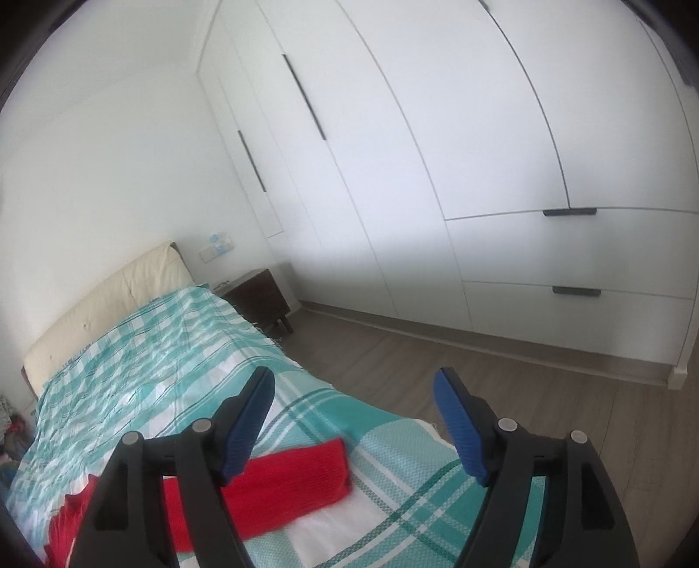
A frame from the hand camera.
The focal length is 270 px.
is the white wardrobe at (480, 153) closer than 0.32 m to the camera

no

how far away is point (213, 94) from the camera in this shot
I need it in meters. Just the number.

1.38

Estimate, in the real 3D scene, the distance from point (208, 254) to the white wardrobe at (480, 153). I need it in meters. Just the number.

1.78

Would you say point (329, 114) is behind point (208, 254), depth-wise, from the camera's view?

no

Check which of the wall socket sticker at (216, 244) and point (320, 490) is farther from the camera.

wall socket sticker at (216, 244)

Which has the larger depth value, point (178, 301) or point (222, 150)?

point (222, 150)

